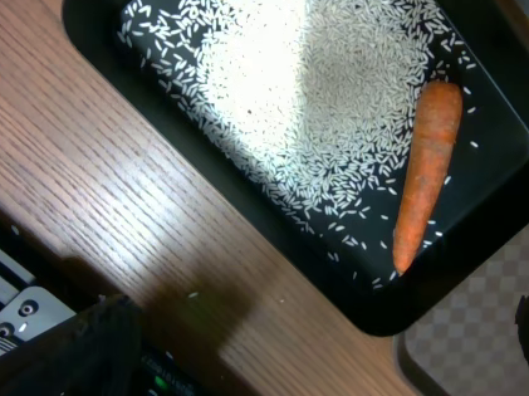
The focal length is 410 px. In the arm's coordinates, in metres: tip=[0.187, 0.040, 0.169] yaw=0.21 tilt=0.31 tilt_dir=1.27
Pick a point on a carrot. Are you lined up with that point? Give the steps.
Carrot: at (439, 113)
Going straight down, the gripper lands at: (282, 171)
Gap right in the image: about 0.094 m
Gap up in the image: about 0.039 m
Image right, in the arm's axes = (cos(yaw), sin(yaw)) = (cos(0.21), sin(0.21)) = (0.978, 0.208)
Image up, in the arm's axes = (-sin(yaw), cos(yaw)) = (-0.208, 0.978)
Move = gap right * image right + gap up * image up = 0.094 * (0.978, 0.208) + 0.039 * (-0.208, 0.978) = (0.084, 0.058) m
Goal = tip + move = (0.187, 0.040) + (0.084, 0.058) = (0.271, 0.098) m
Distance to move = sqrt(0.084^2 + 0.058^2) = 0.102 m
Lined up (within 0.02 m)? 0.102 >= 0.02, so no
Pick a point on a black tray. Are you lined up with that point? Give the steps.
Black tray: at (512, 175)
Going straight down, the gripper lands at: (282, 171)
Gap right in the image: about 0.164 m
Gap up in the image: about -0.005 m
Image right, in the arm's axes = (cos(yaw), sin(yaw)) = (cos(0.21), sin(0.21)) = (0.978, 0.208)
Image up, in the arm's axes = (-sin(yaw), cos(yaw)) = (-0.208, 0.978)
Move = gap right * image right + gap up * image up = 0.164 * (0.978, 0.208) + (-0.005) * (-0.208, 0.978) = (0.161, 0.029) m
Goal = tip + move = (0.187, 0.040) + (0.161, 0.029) = (0.348, 0.069) m
Distance to move = sqrt(0.161^2 + 0.029^2) = 0.164 m
Lined up (within 0.02 m)? 0.164 >= 0.02, so no
